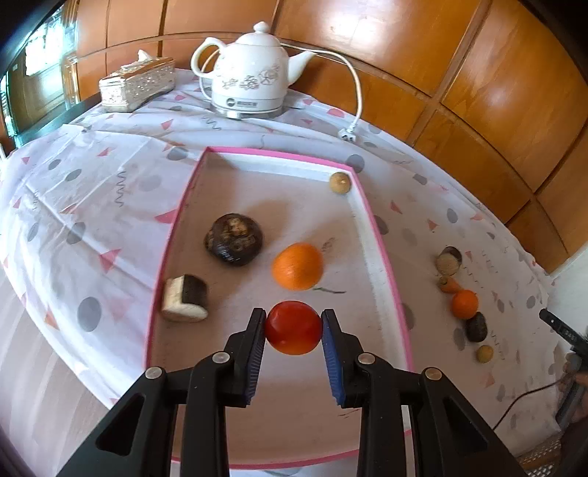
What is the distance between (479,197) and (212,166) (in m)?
0.602

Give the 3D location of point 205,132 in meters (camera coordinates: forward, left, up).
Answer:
(0.291, 0.133, 0.189)

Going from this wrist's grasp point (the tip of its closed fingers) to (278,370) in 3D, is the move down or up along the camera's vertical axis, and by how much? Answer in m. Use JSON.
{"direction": "down", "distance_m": 0.049}

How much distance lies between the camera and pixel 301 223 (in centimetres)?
23.2

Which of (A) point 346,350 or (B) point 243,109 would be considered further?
(B) point 243,109

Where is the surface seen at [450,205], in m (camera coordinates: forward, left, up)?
(0.349, -0.304, 0.096)

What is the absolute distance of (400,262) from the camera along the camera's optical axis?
9.65 inches

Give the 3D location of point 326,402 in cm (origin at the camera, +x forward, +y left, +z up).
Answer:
(14.2, -2.5, -11.0)

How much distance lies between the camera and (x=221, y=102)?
0.329 metres

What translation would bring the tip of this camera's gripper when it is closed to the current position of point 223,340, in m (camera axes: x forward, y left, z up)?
(0.022, 0.050, -0.027)

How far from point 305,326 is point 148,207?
0.207 metres

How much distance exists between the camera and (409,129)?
394mm

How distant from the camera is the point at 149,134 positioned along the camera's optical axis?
278 millimetres

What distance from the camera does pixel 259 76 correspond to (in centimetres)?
28.7

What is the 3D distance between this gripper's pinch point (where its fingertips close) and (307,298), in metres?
0.059

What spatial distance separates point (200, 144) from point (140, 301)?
23.4 cm

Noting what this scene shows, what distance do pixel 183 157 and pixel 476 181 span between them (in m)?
0.615

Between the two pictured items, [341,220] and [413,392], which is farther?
[341,220]

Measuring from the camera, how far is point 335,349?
0.082 m

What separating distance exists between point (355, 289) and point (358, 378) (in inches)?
5.51

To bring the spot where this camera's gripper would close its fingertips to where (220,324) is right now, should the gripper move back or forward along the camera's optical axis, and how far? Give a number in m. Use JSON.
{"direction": "forward", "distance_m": 0.027}

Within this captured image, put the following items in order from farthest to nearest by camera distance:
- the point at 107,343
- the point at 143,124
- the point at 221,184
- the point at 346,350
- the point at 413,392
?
the point at 143,124 → the point at 221,184 → the point at 107,343 → the point at 346,350 → the point at 413,392

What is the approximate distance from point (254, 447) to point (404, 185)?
1.310 feet

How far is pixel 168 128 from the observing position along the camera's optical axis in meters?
0.295

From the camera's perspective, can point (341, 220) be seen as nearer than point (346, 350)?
No

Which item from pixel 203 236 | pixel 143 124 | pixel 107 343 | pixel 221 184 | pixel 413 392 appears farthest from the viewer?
pixel 143 124

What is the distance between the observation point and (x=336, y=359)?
0.254 feet
